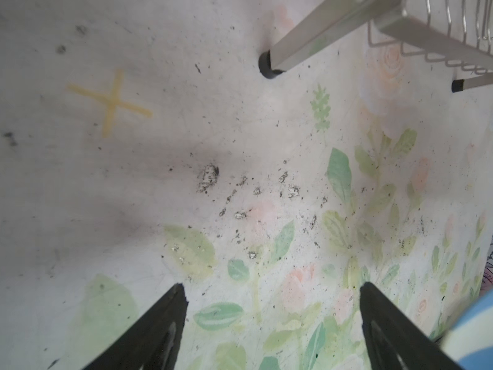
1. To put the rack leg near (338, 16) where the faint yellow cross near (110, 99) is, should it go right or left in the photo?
left
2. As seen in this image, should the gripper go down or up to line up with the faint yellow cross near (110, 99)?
up
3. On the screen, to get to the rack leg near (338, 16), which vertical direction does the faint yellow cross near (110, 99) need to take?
up
